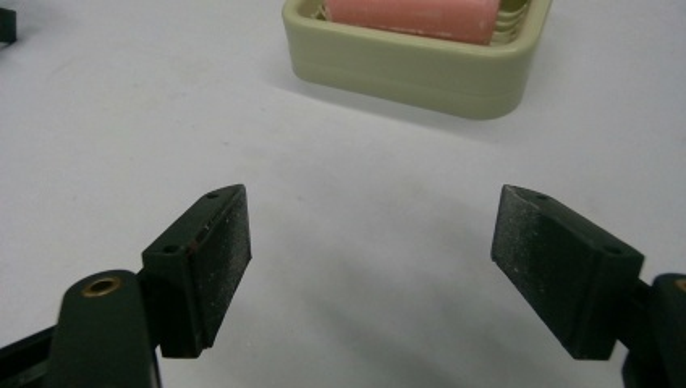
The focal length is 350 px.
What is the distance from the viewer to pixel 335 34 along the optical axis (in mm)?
162

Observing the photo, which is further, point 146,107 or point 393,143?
point 146,107

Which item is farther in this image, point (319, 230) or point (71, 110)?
point (71, 110)

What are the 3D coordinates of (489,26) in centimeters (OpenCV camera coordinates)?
(6.1, -6.9, 14.4)

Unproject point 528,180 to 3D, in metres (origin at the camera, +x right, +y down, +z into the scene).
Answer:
(0.075, -0.005, 0.142)

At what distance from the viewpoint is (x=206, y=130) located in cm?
18.3

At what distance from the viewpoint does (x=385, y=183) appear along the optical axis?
150 millimetres

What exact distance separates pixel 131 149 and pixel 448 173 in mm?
160

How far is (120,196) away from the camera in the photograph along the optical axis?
166mm

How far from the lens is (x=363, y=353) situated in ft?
0.376

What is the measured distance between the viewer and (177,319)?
0.219 ft

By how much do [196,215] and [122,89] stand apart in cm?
18.3

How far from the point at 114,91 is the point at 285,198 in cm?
14.5

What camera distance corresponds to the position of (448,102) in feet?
0.528

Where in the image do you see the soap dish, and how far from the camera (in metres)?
(421, 70), 0.155 metres

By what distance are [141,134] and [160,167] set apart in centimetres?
3.0

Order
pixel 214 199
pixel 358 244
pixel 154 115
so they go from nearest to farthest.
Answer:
pixel 214 199, pixel 358 244, pixel 154 115

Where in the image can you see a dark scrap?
[5, 25]

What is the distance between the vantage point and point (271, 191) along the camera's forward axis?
0.511 feet

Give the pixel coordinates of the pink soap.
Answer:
[410, 15]
